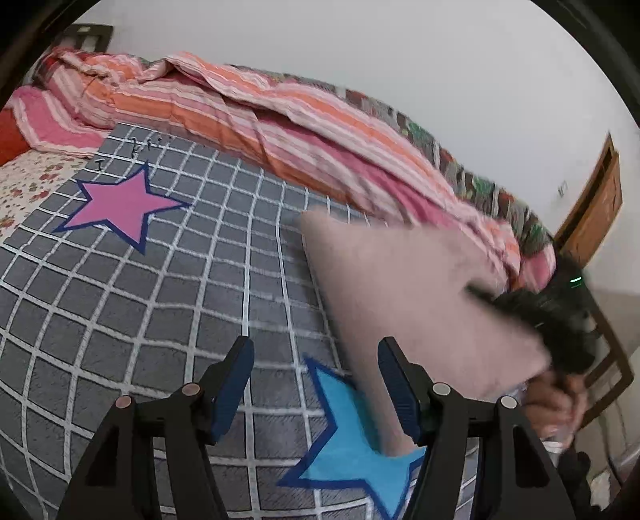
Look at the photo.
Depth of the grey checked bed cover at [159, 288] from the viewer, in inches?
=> 7.1 inches
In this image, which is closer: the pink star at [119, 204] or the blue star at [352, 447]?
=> the blue star
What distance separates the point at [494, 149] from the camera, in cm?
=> 57.2 centimetres
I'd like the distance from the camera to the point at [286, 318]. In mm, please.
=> 230 millimetres
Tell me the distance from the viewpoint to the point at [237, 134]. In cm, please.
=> 35.9 centimetres
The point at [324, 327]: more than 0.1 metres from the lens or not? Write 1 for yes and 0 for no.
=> 1
